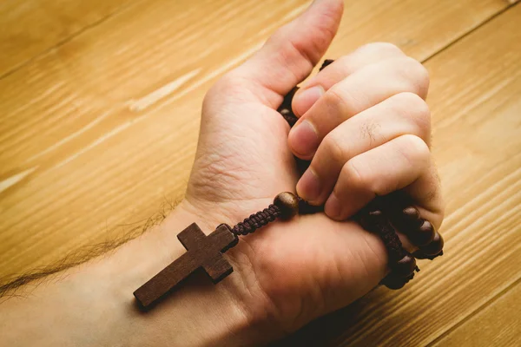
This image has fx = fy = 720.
### Which one is less deep in the scene, the cross pendant or the surface at (422, 26)?
cross pendant

### Now find how far the cross pendant located at (191, 262) is from the brown bead located at (396, 281). In inches, please. Digits only.
3.7

### I want to know how far the surface at (102, 227) is from the surface at (76, 8). In inches, please. Digits only.
5.6

